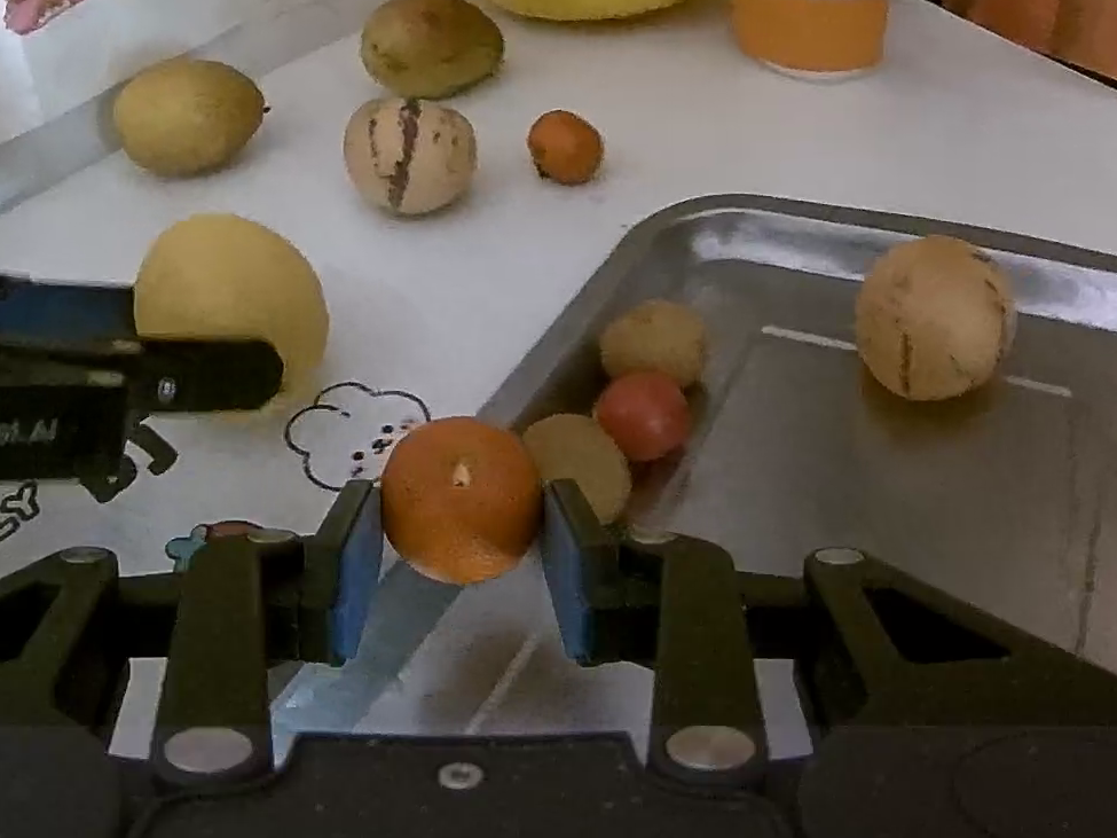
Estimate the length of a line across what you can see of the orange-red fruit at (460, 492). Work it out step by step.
Actual span: about 2.8 cm
Edges: (457, 417), (464, 583)
Apparent span = sqrt((464 - 457)^2 + (583 - 417)^2) = 166 px
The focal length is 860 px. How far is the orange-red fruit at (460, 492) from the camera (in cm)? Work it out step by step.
Depth = focal length * actual span / apparent span = 860 * 2.8 / 166 = 14.5 cm
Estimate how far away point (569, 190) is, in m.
0.328
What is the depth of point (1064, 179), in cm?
29.3
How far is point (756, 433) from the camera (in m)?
0.217
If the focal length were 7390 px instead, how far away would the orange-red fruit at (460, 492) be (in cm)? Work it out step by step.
Depth = focal length * actual span / apparent span = 7390 * 2.8 / 166 = 124.7 cm
